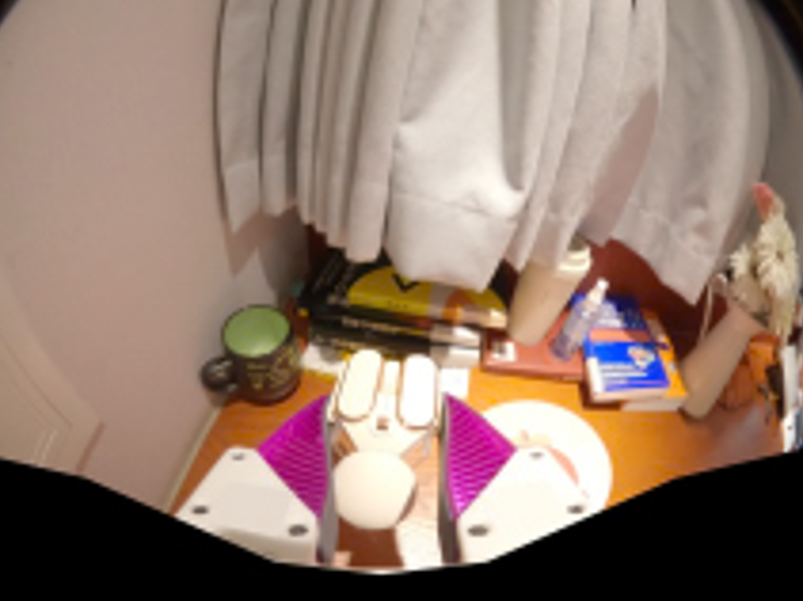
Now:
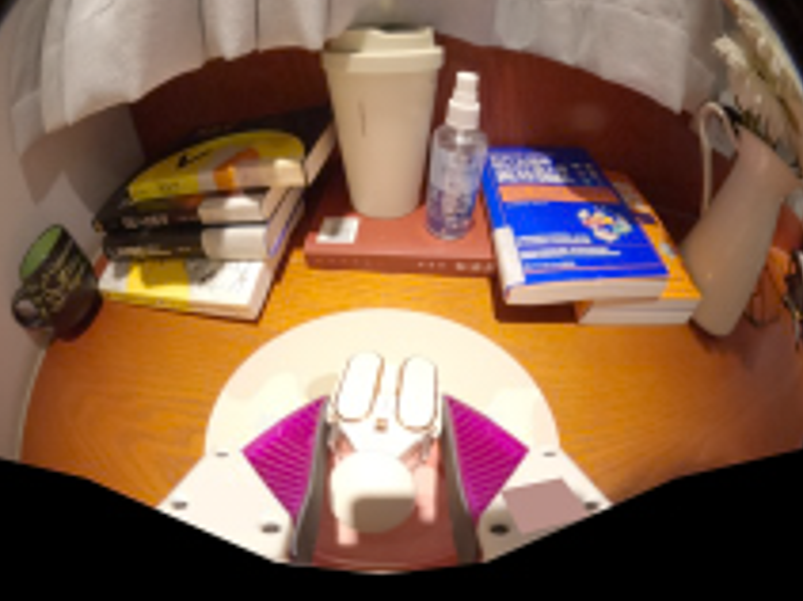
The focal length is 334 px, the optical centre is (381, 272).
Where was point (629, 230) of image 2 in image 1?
[653, 359]
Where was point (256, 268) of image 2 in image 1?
[465, 374]
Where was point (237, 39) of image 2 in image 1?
[525, 260]
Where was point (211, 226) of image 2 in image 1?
[437, 344]
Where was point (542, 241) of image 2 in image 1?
[611, 367]
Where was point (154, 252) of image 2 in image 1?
[378, 350]
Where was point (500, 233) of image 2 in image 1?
[591, 362]
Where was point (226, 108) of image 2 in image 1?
hidden
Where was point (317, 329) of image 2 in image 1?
[498, 412]
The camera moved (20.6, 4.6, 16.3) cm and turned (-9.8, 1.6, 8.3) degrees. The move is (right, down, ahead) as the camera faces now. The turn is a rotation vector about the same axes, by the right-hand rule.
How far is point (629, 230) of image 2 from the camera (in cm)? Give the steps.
In image 1: (653, 359)
Lens distortion: too large to triangulate
Depth by eye ≈ 23.1 cm
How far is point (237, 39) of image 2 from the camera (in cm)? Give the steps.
In image 1: (525, 260)
Lens distortion: too large to triangulate
Depth by eye ≈ 13.8 cm
